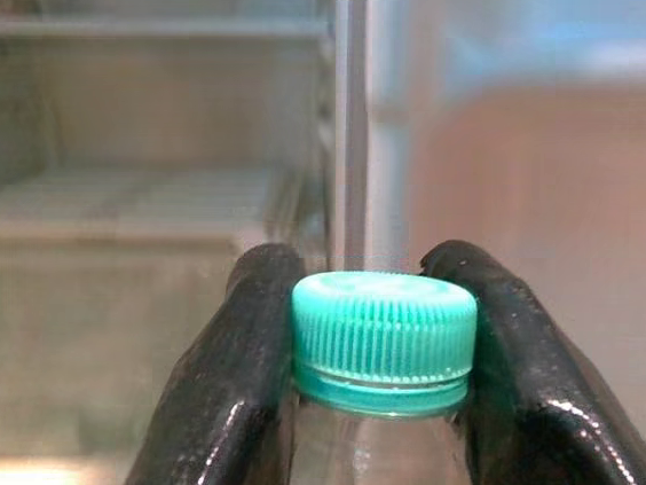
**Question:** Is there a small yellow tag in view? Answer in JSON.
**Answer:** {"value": false}

**Question:** Is the spot at pixel x=530, y=381 or the spot at pixel x=44, y=453 the nearer one? Answer in JSON.
**Answer:** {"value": "spot at pixel x=530, y=381"}

**Question:** Which lies at a shorter distance from the camera: the spot at pixel x=239, y=303 or the spot at pixel x=277, y=218? Answer in JSON.
**Answer:** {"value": "spot at pixel x=239, y=303"}

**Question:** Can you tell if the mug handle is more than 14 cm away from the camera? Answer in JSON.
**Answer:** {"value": null}

